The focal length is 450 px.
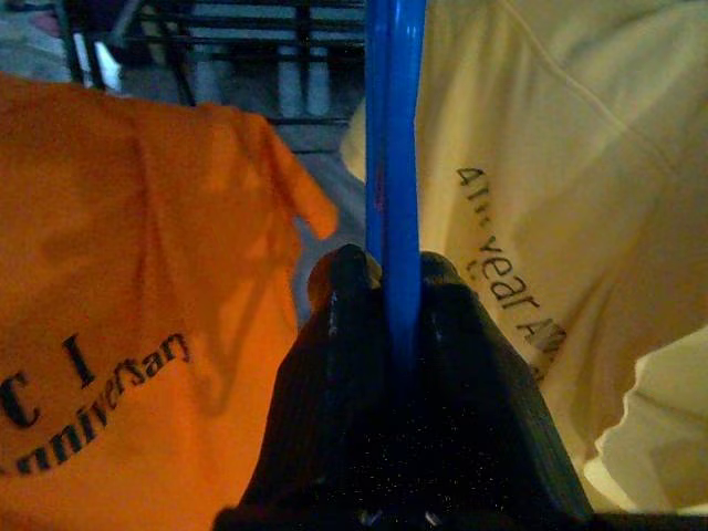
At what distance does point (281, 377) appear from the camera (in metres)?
0.065

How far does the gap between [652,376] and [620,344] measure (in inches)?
0.81

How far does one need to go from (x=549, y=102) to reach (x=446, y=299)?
0.204m

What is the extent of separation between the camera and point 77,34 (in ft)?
1.888

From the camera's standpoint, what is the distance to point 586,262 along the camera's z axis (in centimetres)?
24.7

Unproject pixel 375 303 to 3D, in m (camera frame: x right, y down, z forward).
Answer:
(0.004, 0.007, 0.071)

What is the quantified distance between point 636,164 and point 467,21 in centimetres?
12.0

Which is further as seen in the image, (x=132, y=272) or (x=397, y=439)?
(x=132, y=272)

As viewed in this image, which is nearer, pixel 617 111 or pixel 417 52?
pixel 417 52

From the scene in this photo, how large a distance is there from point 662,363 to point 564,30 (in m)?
0.170

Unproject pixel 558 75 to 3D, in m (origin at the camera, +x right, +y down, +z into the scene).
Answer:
(0.104, -0.093, 0.223)

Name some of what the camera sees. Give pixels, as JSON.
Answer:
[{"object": "blue hanger bar", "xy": [395, 133]}]

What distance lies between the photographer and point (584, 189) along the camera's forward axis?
23.4cm

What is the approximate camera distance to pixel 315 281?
0.267 feet

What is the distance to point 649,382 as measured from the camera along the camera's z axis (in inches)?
8.83

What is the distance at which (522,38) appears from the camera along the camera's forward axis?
23.0 centimetres

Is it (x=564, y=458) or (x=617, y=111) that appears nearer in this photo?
(x=564, y=458)

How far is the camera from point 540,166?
25.0 centimetres
